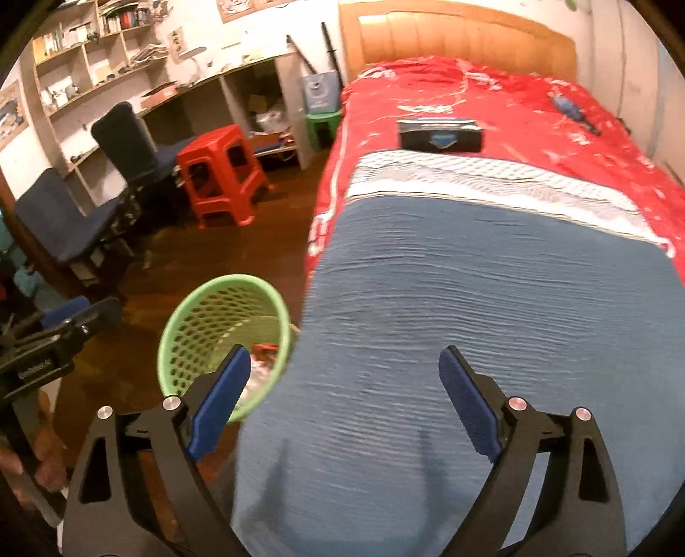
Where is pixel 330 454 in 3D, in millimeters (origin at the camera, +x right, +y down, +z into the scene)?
(-10, 123, 152)

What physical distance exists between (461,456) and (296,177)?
1.571m

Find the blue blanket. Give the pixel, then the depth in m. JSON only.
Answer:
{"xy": [471, 300], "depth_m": 0.227}

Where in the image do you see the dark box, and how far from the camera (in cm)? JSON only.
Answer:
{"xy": [441, 135], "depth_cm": 43.5}

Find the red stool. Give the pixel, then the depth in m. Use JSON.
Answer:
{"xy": [223, 171], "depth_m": 1.058}

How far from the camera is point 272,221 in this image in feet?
4.082

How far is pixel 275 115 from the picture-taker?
1381mm

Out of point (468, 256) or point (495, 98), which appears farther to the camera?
point (495, 98)

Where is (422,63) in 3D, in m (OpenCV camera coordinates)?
(0.419, -1.149, 1.036)

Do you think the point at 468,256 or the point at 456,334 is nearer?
the point at 456,334

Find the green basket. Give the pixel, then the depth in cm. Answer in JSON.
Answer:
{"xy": [180, 338], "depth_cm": 43.1}

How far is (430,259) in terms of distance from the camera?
0.270 meters

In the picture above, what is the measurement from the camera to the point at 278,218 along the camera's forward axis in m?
1.248

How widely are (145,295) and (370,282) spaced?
1306 mm

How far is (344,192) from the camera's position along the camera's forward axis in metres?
0.442

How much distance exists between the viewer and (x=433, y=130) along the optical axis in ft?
1.418

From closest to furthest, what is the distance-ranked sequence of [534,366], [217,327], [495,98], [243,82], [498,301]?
[534,366]
[498,301]
[217,327]
[495,98]
[243,82]

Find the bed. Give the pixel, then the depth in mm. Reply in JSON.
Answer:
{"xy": [534, 107], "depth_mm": 803}

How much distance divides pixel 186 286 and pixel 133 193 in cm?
88.9

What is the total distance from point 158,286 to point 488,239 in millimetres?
1363

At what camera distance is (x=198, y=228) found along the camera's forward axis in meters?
1.319

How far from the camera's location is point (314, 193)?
1349mm
